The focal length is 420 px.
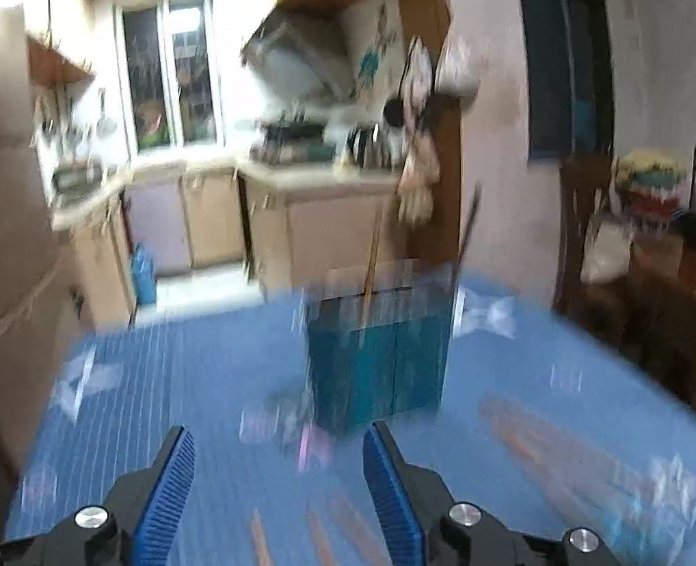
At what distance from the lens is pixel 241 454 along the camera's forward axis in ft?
1.274

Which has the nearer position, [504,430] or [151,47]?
[504,430]

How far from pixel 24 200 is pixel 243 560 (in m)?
0.928

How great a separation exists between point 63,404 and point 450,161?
4.560 feet

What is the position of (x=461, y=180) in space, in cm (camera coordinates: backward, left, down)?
(-145.3, -41.4, -37.3)

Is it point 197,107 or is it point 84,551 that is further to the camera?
point 197,107

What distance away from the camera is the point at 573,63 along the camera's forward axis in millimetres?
1623

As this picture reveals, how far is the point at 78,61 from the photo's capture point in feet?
6.506

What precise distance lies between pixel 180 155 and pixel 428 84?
240.2 centimetres

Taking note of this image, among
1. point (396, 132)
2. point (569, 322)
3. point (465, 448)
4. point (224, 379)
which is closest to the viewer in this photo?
point (465, 448)

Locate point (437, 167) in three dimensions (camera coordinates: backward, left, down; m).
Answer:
(-1.484, -0.334, -0.425)

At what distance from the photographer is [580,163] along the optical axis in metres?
1.659

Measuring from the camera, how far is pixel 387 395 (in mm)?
395

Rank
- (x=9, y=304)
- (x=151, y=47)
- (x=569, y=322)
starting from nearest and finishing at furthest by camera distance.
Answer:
(x=9, y=304), (x=569, y=322), (x=151, y=47)

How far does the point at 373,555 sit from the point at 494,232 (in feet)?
4.896

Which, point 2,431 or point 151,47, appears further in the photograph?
point 151,47

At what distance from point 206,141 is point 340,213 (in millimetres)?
2149

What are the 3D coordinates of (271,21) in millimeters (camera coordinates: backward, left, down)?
(-1919, 345, -1420)

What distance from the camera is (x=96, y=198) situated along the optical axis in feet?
6.116

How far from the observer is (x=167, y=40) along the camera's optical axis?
278.6cm

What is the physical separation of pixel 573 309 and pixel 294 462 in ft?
5.930

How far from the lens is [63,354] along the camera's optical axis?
860 millimetres

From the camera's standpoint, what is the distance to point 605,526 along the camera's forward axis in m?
0.280
